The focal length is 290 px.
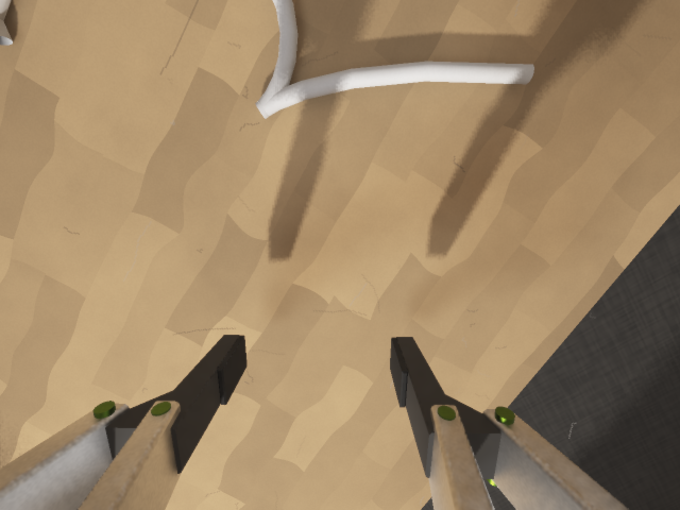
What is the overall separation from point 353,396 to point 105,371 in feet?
0.417

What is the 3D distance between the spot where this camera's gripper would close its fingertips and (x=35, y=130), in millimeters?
153

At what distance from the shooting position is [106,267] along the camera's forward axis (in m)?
0.134

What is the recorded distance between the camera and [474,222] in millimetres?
131

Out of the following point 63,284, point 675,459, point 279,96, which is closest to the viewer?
point 279,96

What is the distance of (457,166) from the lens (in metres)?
0.126

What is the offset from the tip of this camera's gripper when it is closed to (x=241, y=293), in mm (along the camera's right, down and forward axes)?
(-38, -22, 18)

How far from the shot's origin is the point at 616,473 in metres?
0.161

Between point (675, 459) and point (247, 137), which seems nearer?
point (247, 137)

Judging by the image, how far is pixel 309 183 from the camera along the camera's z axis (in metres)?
0.127

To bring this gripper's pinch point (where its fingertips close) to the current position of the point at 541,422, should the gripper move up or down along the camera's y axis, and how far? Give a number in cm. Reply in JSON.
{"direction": "down", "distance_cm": 5.0}

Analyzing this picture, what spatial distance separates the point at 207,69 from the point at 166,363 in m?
0.138

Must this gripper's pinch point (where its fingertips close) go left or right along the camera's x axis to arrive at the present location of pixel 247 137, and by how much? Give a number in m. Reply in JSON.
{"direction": "left", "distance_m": 0.031}

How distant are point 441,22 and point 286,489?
240mm

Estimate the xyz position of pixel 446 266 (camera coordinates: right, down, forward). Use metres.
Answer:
(0.050, 0.005, 0.135)

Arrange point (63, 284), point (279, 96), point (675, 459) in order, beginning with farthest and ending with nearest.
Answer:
point (675, 459), point (63, 284), point (279, 96)

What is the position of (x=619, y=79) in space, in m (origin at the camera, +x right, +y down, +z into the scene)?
(0.116, -0.073, 0.119)

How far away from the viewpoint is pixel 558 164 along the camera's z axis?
0.126 m

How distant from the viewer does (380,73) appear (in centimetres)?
11.2

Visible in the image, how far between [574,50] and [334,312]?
15.1 cm

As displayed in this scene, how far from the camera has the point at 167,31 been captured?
11.5cm

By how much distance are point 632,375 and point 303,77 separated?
0.713 ft

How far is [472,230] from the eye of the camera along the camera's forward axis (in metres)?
0.132

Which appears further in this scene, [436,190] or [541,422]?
[541,422]

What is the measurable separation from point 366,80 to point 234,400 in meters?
0.163

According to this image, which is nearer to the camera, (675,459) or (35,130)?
(35,130)

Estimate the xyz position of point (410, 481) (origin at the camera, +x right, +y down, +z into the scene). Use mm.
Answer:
(40, 127, 160)
